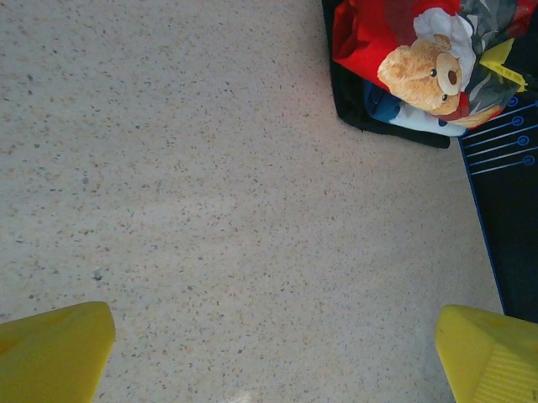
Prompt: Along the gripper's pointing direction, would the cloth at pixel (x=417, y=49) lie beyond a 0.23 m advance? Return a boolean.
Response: True

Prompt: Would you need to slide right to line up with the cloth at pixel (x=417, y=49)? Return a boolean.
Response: True

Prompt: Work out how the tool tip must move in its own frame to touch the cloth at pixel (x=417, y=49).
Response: Right 0.159 m, up 0.059 m and forward 0.337 m

